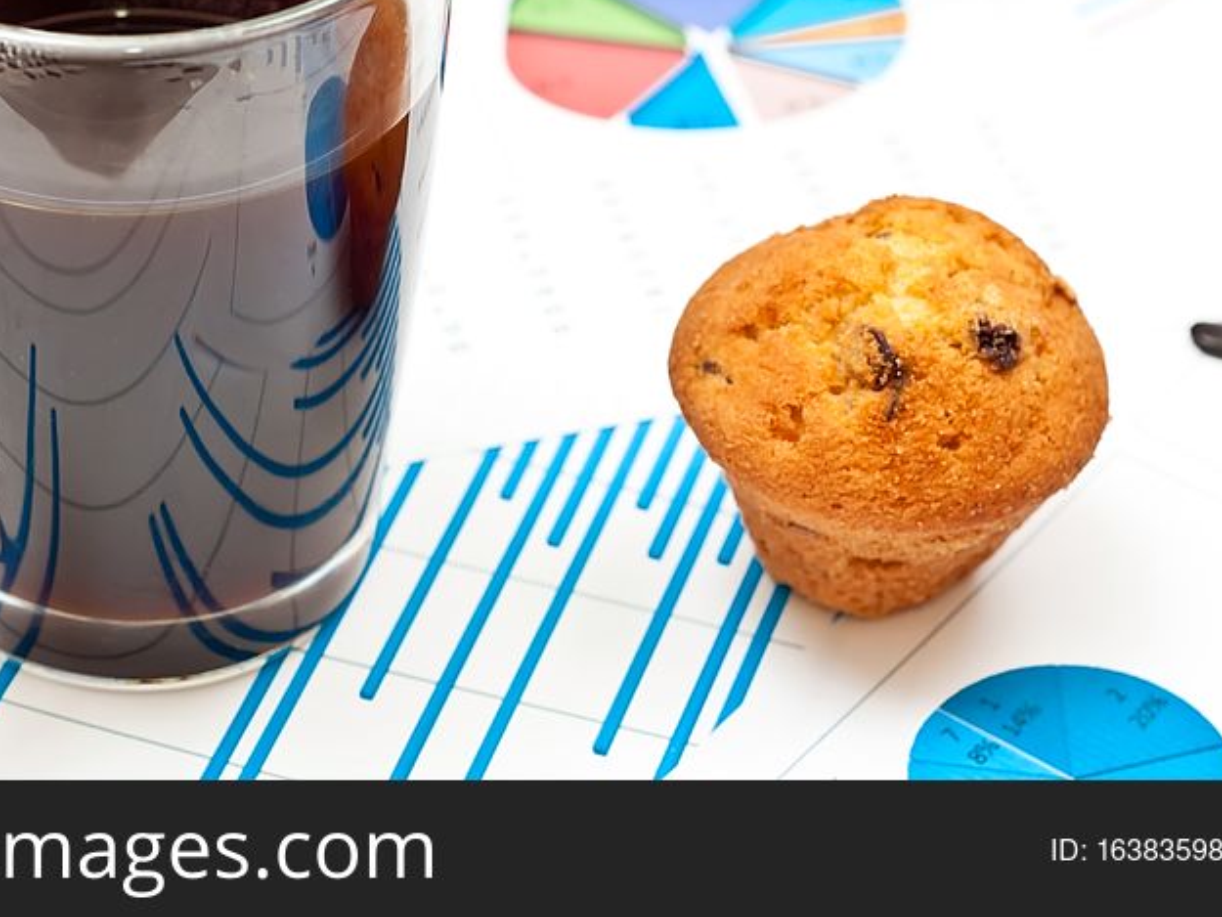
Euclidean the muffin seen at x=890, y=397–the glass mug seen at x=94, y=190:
4 in
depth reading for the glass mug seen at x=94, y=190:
15 in
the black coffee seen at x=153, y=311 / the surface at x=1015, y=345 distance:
5 in
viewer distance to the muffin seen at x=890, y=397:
17 in
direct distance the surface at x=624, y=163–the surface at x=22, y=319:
6 in
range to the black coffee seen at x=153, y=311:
16 in
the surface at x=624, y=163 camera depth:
21 in
